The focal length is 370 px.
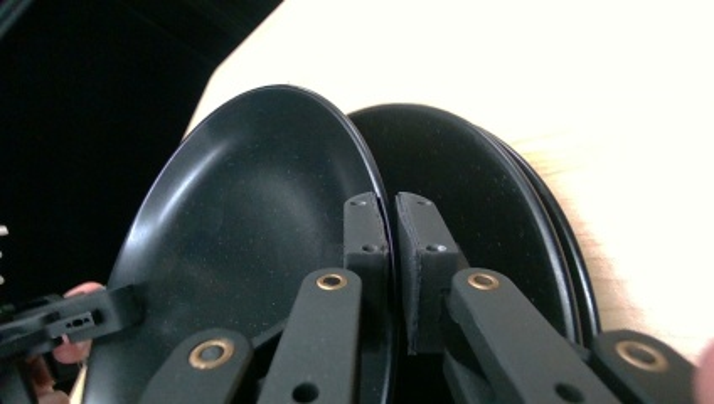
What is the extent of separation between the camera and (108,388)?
0.656ft

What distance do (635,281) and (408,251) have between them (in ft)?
0.250

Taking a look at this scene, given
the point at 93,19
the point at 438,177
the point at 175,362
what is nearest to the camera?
the point at 175,362

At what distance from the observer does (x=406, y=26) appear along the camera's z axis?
26.1cm

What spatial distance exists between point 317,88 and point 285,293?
224 millimetres

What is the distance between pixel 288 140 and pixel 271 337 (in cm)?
12.1

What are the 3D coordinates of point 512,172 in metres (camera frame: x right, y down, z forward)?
(0.052, -0.010, 0.121)

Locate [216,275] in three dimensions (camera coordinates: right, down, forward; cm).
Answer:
(-7.2, 3.8, 18.7)

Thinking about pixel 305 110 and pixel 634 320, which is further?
pixel 305 110

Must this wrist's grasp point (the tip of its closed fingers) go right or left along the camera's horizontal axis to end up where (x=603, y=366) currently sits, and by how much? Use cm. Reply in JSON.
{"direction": "right", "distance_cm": 2.7}

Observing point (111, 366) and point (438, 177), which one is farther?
point (111, 366)

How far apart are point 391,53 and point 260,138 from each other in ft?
0.426

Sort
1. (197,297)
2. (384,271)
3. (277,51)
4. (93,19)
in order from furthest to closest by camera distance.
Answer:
(93,19) > (277,51) > (197,297) > (384,271)

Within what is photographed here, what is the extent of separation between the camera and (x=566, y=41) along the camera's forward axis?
0.525 feet

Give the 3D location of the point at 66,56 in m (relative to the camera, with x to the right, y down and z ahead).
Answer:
(-0.471, -0.236, 0.590)

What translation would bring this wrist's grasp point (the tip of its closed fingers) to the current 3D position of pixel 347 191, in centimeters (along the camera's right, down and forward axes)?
(-1.2, -1.0, 2.1)

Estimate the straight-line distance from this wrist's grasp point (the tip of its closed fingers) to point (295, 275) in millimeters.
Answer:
59

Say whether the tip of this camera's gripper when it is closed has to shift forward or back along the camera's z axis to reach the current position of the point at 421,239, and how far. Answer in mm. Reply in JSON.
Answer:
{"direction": "back", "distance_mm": 35}

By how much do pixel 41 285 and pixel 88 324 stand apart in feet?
1.891

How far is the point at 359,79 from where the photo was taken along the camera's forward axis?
27.8 cm

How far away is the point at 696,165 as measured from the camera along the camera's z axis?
109mm

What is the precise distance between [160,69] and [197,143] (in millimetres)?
578

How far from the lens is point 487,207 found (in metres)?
0.125

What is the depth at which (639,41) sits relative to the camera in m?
0.137

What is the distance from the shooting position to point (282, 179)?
17.3 cm

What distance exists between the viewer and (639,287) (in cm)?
10.6
